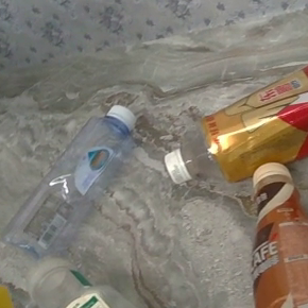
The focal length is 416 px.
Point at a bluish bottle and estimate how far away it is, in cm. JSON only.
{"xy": [68, 188], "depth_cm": 39.6}
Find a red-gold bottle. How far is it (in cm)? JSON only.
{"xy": [291, 117], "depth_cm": 34.0}
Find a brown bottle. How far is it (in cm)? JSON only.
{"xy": [302, 284], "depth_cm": 24.4}
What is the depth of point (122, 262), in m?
0.37
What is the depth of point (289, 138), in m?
0.35
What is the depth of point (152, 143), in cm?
46.7
